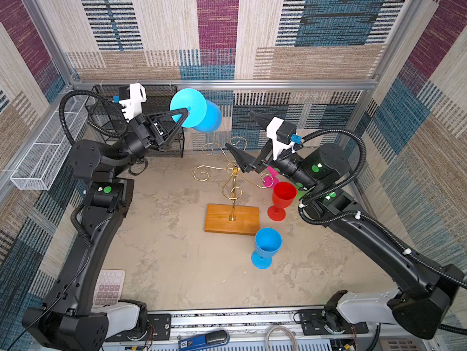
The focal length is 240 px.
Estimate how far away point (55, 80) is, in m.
0.872
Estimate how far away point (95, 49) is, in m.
0.859
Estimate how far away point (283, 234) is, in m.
0.939
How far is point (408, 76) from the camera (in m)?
0.812
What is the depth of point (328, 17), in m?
0.797
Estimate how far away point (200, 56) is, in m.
0.888
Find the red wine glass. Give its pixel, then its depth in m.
(283, 197), 0.854 m
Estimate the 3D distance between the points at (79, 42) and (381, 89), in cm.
114.4
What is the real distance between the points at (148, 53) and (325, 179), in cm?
76.0
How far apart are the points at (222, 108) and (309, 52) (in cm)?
39.8
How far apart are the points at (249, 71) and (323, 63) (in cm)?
28.3
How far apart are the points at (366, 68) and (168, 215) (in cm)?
98.0
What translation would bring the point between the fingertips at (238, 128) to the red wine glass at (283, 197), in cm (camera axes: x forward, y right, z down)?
30.9, 18.9, 18.4
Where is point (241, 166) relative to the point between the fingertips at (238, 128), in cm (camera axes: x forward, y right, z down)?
-0.1, 0.6, 8.7
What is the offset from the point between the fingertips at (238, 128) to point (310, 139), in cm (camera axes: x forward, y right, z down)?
-10.3, 12.2, 4.0
